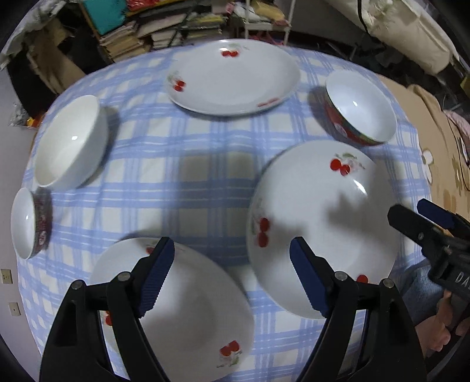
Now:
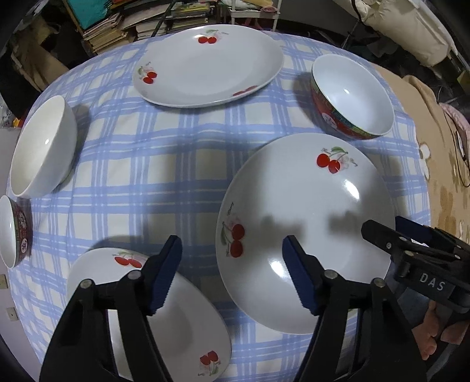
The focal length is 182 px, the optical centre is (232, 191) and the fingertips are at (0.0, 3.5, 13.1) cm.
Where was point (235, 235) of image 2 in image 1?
[262, 227]
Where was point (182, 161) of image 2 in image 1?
[213, 162]
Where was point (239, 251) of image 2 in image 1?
[265, 242]
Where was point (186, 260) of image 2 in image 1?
[216, 250]
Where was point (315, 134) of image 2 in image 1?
[328, 141]
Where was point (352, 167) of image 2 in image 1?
[360, 171]
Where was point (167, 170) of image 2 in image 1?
[200, 170]
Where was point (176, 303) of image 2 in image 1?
[203, 293]
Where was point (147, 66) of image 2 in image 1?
[175, 74]
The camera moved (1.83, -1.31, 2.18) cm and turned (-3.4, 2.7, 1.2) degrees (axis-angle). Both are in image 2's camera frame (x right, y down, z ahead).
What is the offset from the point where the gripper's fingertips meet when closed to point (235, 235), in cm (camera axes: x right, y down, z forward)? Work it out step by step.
Match in image 1: (262, 227)
Lens distortion: small
Without the rotation = (262, 227) rotated by (3.4, -2.7, -1.2) degrees = (254, 215)
Disparity in y = 215 - 235 = -20 px
Pixels from centre = 215 - 191 = 24 px
Depth = (focal length * move down - pixels from centre * move ahead) / disparity = (182 * (-1.31) - 24 * 2.18) / (-20) = (-238.42 - 52.32) / (-20) = -290.74 / (-20) = 14.5 cm
Right of the camera = (x - centre x) * depth / focal length = (235 - 232) * 14.5 / 182 = 0.2 cm
Down from the camera = (y - centre y) * depth / focal length = (235 - 191) * 14.5 / 182 = 3.5 cm
Offset = (right, down, depth) - fingertips = (0.2, 3.5, 14.5) - (0.0, 3.5, 13.1) = (0.2, 0.0, 1.4) cm
Between the fingers? maybe
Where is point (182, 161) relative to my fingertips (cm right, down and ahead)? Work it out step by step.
Match in image 1: (213, 162)
Lens distortion: too large to triangulate
Depth by eye: about 16.7 cm
Right of the camera: about -4.8 cm
Down from the camera: about -2.9 cm
Offset = (right, down, depth) - fingertips = (-4.8, -2.9, 16.7) - (0.0, 3.5, 13.1) = (-4.8, -6.4, 3.6) cm
Between the fingers? no
